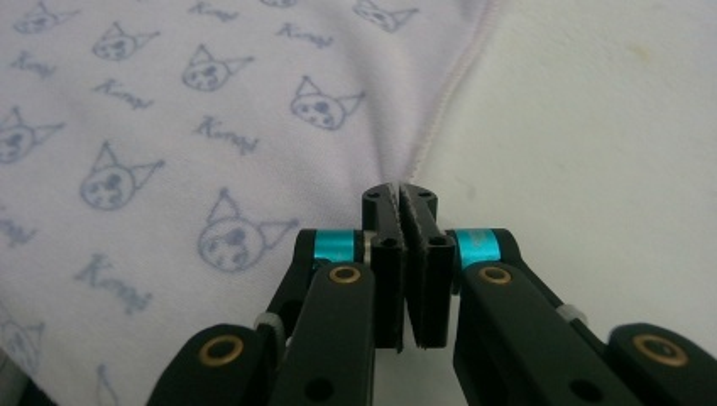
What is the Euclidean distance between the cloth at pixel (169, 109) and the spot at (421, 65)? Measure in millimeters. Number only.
105
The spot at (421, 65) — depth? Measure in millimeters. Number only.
151
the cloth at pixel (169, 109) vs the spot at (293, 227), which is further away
cloth at pixel (169, 109)
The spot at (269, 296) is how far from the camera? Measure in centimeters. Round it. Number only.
9
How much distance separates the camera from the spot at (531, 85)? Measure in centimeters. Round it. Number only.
14
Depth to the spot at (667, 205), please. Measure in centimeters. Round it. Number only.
11
